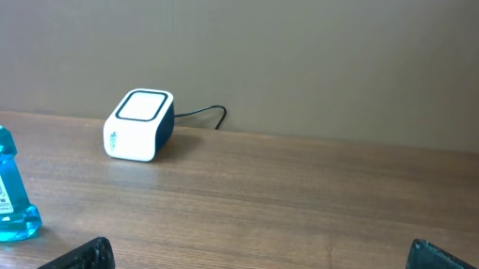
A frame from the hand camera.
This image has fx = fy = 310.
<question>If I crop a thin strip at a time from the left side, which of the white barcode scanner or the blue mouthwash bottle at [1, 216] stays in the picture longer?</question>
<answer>the white barcode scanner</answer>
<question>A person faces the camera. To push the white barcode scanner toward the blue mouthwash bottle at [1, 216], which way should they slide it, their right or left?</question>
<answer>right</answer>
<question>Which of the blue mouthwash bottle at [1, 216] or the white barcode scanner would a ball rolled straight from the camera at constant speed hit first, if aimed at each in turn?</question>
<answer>the blue mouthwash bottle</answer>
